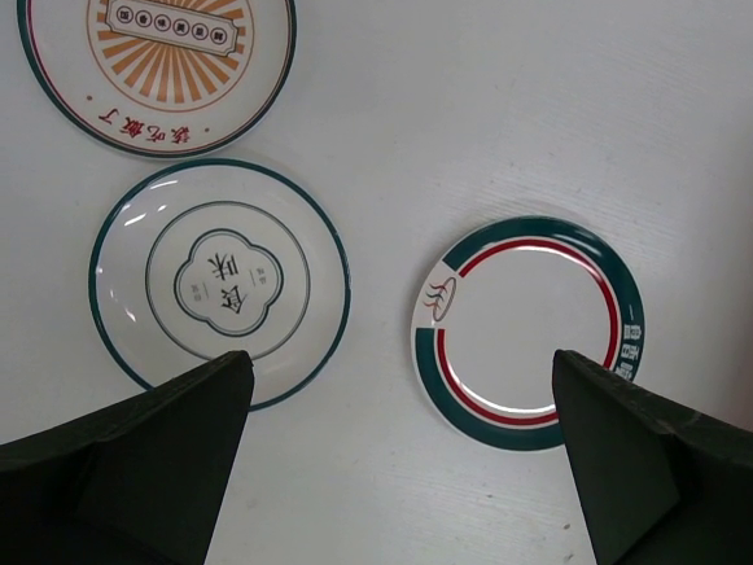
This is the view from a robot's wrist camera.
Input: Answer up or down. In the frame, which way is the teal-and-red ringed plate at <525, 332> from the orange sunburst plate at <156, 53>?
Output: down
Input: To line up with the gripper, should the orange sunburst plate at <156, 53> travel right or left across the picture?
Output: right
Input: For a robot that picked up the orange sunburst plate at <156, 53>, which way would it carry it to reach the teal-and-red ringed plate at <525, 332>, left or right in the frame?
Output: right
